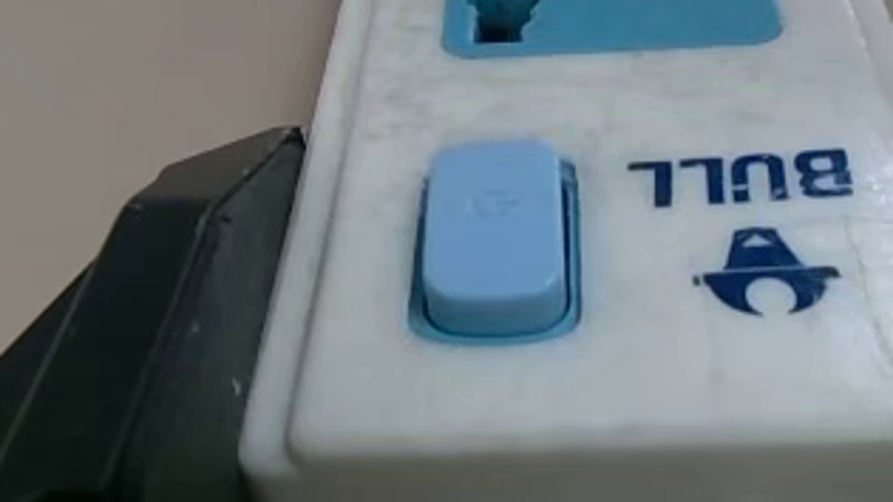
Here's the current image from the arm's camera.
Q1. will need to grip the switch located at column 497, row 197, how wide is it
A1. Probably around 0.011 metres.

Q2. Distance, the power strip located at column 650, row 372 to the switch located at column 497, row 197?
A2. Best guess: 0.018 metres.

